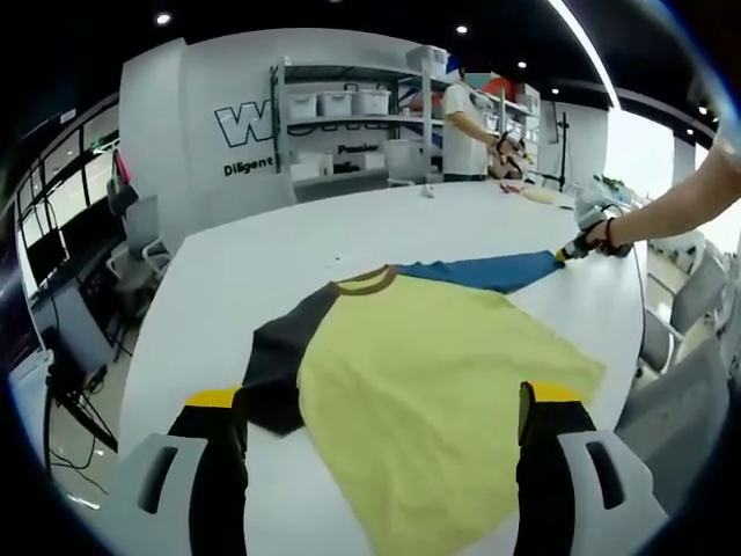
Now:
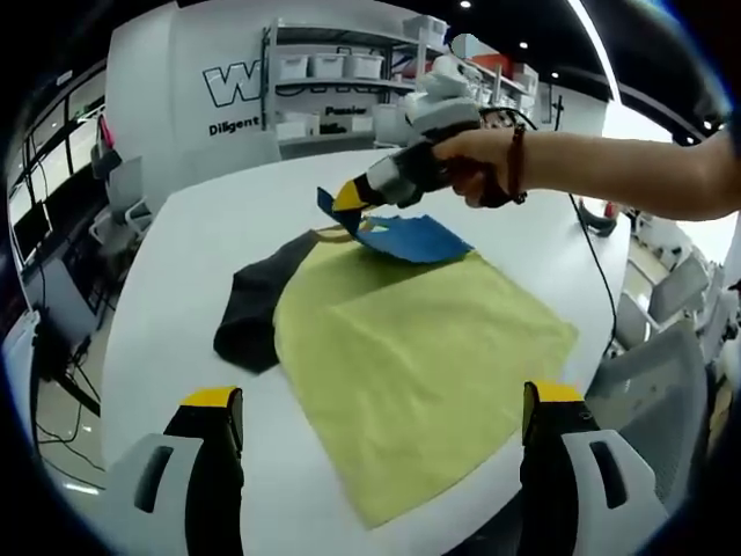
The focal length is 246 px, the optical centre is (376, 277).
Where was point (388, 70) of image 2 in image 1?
[395, 104]
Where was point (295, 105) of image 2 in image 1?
[308, 145]
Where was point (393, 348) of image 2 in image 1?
[419, 407]
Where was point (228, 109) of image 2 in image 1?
[242, 149]
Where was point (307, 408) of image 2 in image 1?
[333, 469]
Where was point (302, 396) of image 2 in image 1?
[328, 458]
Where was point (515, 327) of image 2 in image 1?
[542, 373]
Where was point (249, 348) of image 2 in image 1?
[273, 411]
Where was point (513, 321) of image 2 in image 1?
[539, 367]
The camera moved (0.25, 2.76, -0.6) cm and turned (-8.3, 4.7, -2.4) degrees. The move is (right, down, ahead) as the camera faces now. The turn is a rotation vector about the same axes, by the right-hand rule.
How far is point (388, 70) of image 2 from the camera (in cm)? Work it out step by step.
Match in image 1: (395, 104)
Lens distortion: too large to triangulate
Depth by eye: about 222.7 cm
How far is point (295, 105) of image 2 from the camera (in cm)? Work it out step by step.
Match in image 1: (308, 145)
Lens distortion: too large to triangulate
Depth by eye: about 204.1 cm
